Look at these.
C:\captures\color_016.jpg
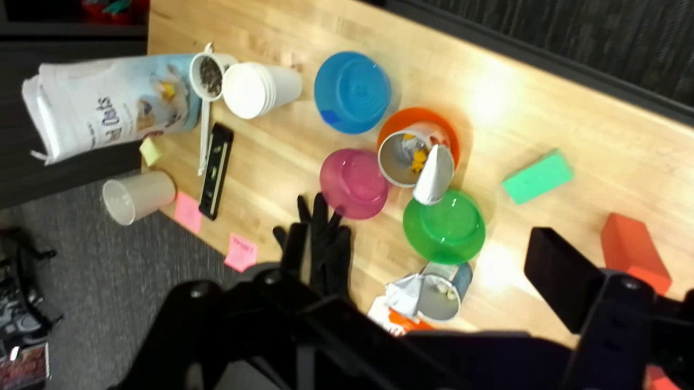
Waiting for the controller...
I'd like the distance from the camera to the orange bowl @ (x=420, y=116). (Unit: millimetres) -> 544
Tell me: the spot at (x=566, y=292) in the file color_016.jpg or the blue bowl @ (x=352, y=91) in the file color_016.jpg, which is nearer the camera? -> spot at (x=566, y=292) in the file color_016.jpg
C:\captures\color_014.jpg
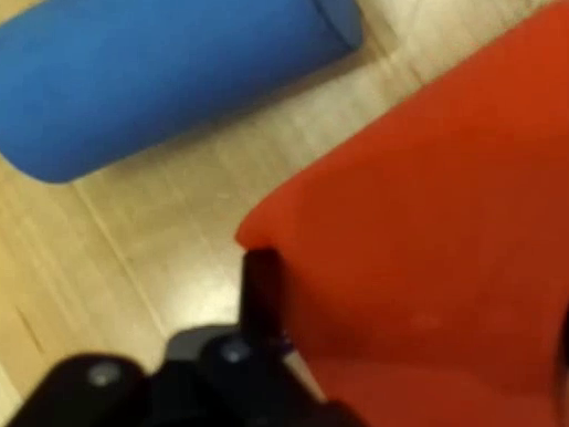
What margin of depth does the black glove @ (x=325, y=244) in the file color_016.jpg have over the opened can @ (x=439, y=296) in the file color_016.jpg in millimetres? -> 95
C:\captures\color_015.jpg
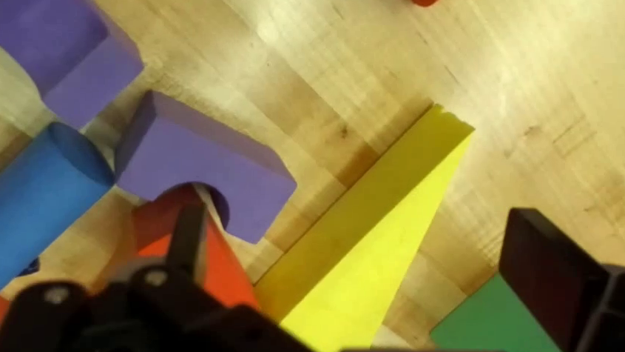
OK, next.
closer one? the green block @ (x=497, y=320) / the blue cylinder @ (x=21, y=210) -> blue cylinder
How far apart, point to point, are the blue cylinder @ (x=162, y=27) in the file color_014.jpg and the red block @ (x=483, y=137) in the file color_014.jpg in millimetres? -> 63
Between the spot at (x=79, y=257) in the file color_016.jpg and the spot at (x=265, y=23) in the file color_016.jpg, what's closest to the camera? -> spot at (x=265, y=23) in the file color_016.jpg
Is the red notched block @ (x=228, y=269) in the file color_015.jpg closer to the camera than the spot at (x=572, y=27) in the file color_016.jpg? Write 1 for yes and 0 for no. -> 1
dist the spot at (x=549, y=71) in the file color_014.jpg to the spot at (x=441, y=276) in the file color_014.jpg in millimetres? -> 41
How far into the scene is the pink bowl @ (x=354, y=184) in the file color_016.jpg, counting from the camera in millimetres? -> 671
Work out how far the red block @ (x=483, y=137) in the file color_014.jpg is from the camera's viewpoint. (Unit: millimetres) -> 146
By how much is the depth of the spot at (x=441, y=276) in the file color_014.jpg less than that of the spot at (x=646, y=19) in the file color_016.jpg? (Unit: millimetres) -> 1006
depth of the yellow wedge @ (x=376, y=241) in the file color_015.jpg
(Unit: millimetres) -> 279
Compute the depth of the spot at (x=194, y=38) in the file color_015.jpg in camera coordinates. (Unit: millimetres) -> 243
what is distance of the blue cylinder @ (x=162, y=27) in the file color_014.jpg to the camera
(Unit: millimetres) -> 154
